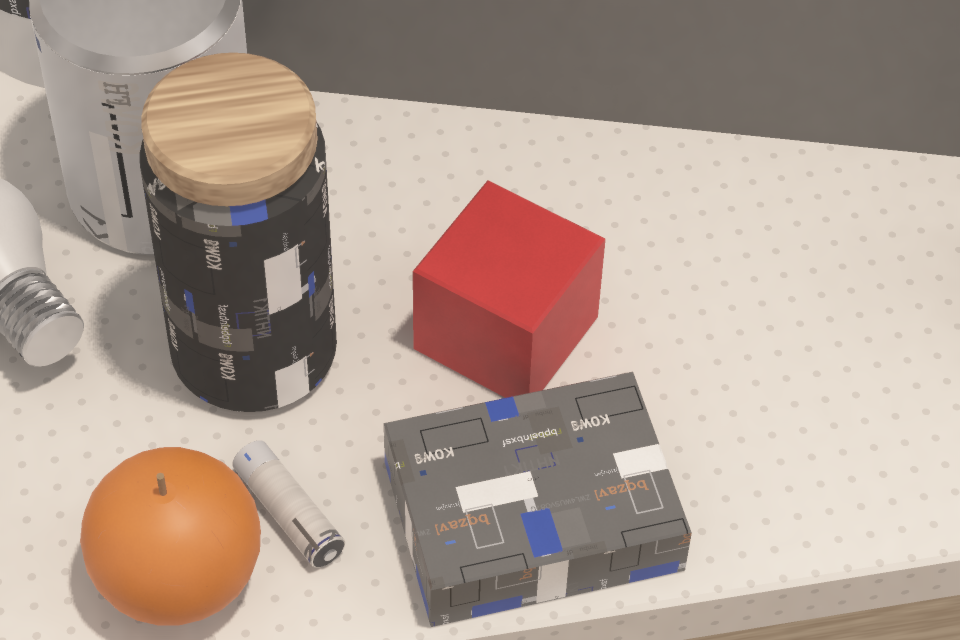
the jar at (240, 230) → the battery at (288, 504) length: 107 mm
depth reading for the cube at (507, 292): 804 mm
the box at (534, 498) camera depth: 781 mm
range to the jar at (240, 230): 741 mm
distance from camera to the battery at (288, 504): 794 mm
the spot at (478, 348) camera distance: 823 mm
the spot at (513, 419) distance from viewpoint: 800 mm
